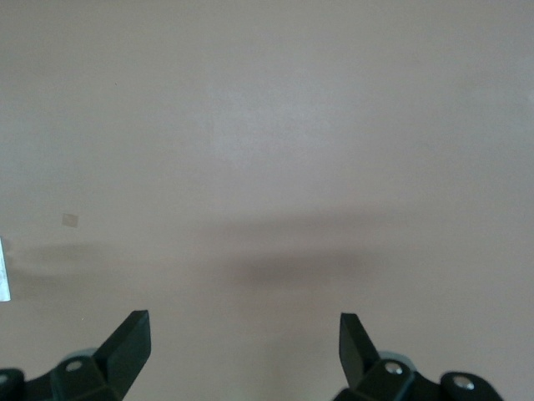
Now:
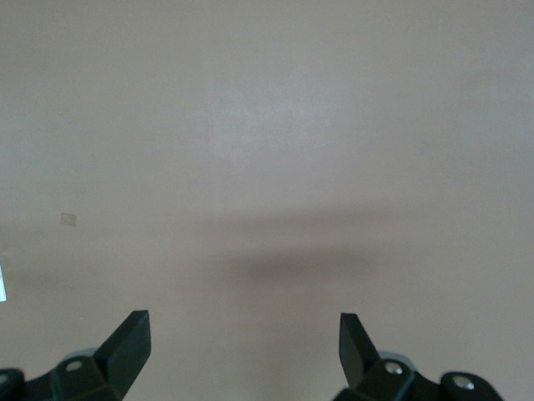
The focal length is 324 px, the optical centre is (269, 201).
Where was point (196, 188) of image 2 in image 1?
[197, 189]
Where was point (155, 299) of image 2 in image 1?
[156, 300]
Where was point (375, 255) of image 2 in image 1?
[374, 255]
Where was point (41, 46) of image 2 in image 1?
[44, 49]
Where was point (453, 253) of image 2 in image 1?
[452, 254]
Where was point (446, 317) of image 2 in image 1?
[446, 318]
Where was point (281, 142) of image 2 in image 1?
[281, 143]
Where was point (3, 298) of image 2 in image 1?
[7, 298]
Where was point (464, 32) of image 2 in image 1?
[462, 34]
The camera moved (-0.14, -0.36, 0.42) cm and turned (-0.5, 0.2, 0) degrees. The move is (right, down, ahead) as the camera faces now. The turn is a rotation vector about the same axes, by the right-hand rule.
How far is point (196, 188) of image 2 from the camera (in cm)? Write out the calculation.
Same point in image 1: (197, 189)
Lens distortion: small
With the camera's turn undone = (197, 189) rotated by (0.5, -0.2, 0) degrees = (196, 186)
Shift in y = 186 - 188 = -2 px, too small to triangulate
Estimated depth ≈ 57.3 cm
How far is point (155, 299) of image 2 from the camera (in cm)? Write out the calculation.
Same point in image 1: (156, 300)
Lens distortion: small
With the camera's turn undone = (156, 300) rotated by (0.5, -0.2, 0) degrees = (155, 297)
Shift in y = 297 - 299 = -2 px, too small to triangulate
Estimated depth ≈ 60.0 cm
